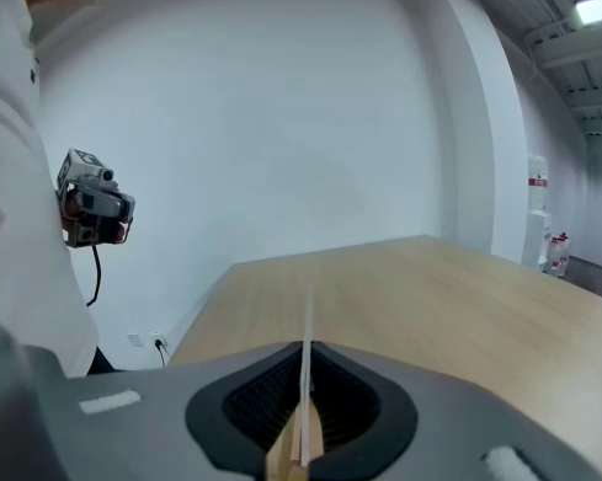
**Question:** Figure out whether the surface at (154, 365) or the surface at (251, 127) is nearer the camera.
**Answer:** The surface at (251, 127) is the nearer one.

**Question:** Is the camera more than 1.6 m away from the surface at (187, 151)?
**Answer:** No

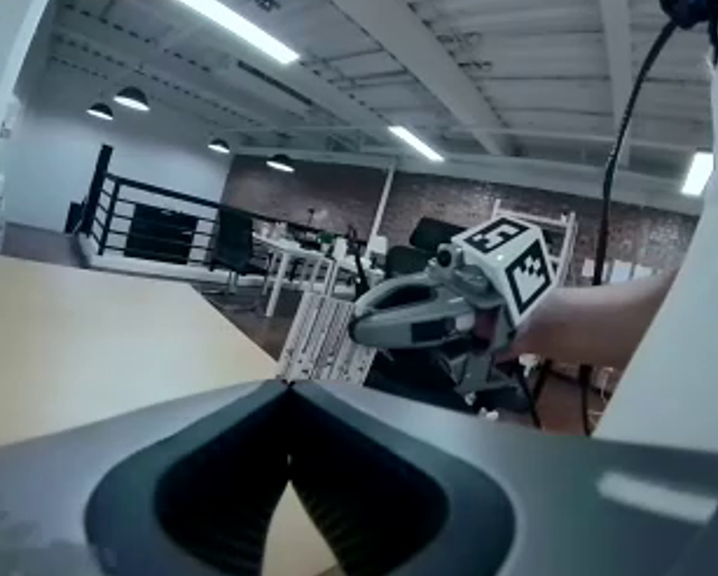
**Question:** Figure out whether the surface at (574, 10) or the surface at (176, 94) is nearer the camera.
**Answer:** The surface at (574, 10) is the nearer one.

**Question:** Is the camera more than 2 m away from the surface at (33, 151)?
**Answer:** Yes

